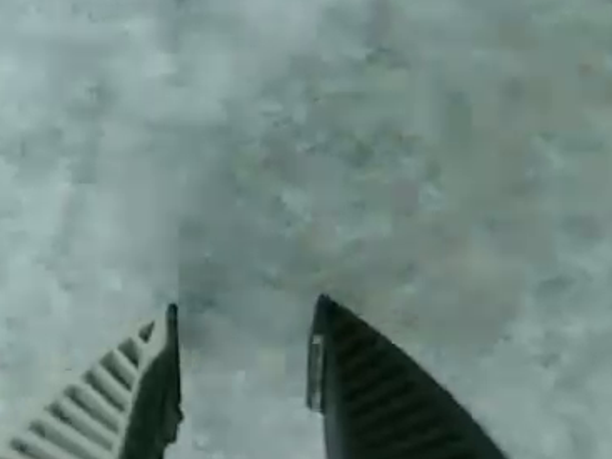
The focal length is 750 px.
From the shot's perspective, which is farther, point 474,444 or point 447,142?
point 447,142

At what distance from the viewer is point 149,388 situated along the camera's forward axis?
0.342ft

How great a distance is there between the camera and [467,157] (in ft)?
0.405

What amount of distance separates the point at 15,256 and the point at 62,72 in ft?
0.103

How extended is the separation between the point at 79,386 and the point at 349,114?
0.188ft

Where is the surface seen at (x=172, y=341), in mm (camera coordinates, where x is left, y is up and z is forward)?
(21, -17, 116)

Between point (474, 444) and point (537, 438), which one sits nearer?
point (474, 444)

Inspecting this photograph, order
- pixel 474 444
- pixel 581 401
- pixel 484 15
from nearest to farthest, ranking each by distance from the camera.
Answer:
1. pixel 474 444
2. pixel 484 15
3. pixel 581 401

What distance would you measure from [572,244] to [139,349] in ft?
0.244

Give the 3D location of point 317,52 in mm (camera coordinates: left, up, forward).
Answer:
(-2, 27, 114)

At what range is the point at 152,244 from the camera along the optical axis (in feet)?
0.402

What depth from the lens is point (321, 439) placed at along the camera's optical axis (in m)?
0.140

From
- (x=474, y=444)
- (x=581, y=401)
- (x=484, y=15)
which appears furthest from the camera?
(x=581, y=401)

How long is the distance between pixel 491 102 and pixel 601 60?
0.058ft

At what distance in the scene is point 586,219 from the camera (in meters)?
0.130

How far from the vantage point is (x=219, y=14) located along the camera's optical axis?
0.363ft

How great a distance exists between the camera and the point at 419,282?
130 mm

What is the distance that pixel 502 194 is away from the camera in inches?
4.98

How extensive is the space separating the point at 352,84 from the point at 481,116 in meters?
0.021

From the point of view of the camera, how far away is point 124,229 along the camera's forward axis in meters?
0.121

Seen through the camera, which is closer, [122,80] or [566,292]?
[122,80]

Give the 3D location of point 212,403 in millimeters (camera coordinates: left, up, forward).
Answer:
(17, -31, 134)

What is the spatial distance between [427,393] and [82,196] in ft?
0.200
